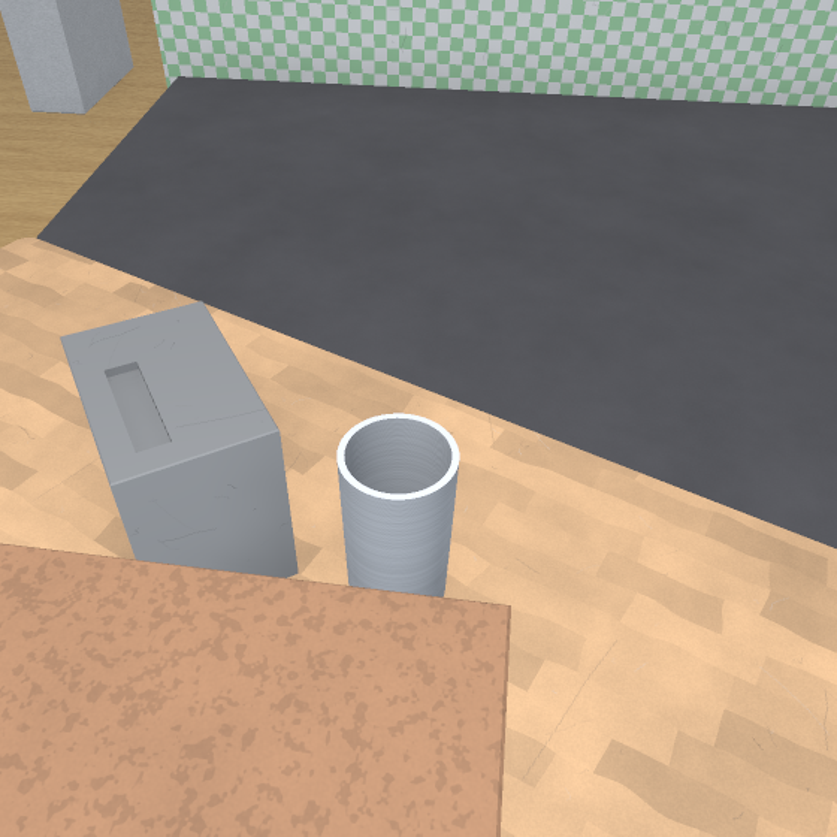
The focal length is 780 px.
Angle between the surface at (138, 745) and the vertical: 90°
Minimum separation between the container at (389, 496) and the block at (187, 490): 0.018 m
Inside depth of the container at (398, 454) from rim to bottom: 0.064 m
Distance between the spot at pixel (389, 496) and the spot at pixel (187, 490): 0.064 m
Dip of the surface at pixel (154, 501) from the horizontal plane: 90°
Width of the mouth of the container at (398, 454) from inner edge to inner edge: 0.034 m
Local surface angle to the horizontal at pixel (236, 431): 0°
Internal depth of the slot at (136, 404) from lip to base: 0.003 m
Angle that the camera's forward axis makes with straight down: 48°
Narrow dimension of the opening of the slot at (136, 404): 0.011 m
